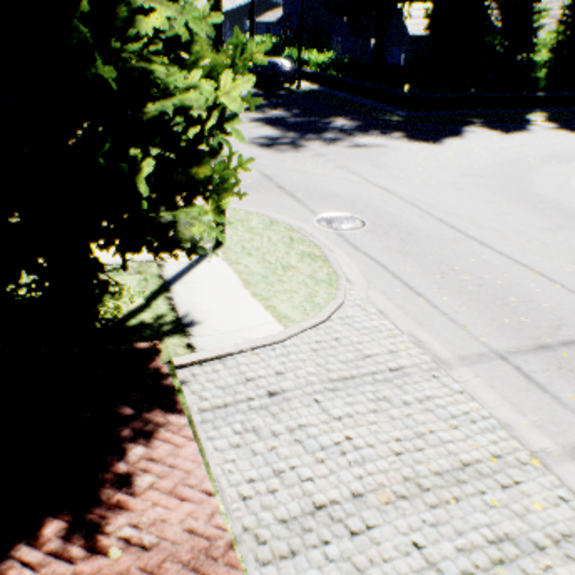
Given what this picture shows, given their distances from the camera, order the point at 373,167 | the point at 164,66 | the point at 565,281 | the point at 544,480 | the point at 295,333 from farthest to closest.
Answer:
1. the point at 373,167
2. the point at 565,281
3. the point at 295,333
4. the point at 164,66
5. the point at 544,480

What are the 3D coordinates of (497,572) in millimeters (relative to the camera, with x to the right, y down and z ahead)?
(1731, 2365, 4306)

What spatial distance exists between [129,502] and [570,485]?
4325mm

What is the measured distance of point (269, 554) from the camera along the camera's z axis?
14.6ft

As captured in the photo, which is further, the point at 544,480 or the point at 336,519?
the point at 544,480

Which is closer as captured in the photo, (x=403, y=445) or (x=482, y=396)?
(x=403, y=445)

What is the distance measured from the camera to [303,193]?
14269 mm

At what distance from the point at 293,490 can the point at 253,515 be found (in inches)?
18.9

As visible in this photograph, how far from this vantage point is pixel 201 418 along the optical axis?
6.01 meters

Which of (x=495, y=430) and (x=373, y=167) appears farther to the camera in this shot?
(x=373, y=167)

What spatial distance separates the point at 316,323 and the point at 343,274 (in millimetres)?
1834

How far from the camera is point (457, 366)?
23.4 ft

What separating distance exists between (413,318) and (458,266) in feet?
8.12

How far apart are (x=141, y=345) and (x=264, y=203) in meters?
7.03

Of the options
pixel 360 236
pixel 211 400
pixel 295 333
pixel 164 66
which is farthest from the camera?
pixel 360 236

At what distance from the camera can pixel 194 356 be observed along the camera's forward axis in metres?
7.00

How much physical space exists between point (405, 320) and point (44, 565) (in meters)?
5.88

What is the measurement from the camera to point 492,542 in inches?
181

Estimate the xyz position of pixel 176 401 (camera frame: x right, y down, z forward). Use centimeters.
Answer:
(-132, 138, 625)

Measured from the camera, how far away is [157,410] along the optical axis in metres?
6.04

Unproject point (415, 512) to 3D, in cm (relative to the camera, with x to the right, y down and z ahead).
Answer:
(118, 210, 486)

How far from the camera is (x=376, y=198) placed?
14117 millimetres

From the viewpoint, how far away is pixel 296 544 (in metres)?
4.54
